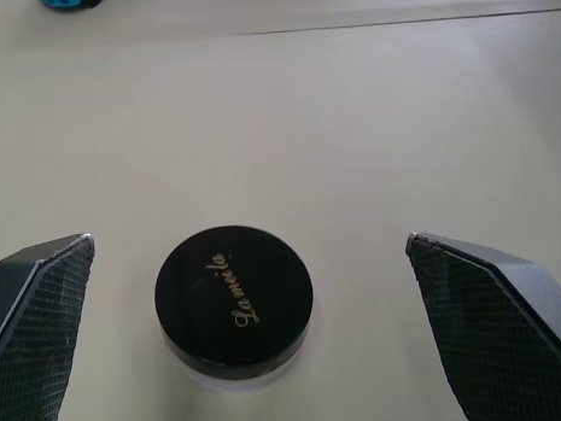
The true width of the compact located at (x=234, y=291) is 49 millimeters.
From where the picture was taken, the compact located at (x=234, y=291) is about 154 millimeters away.
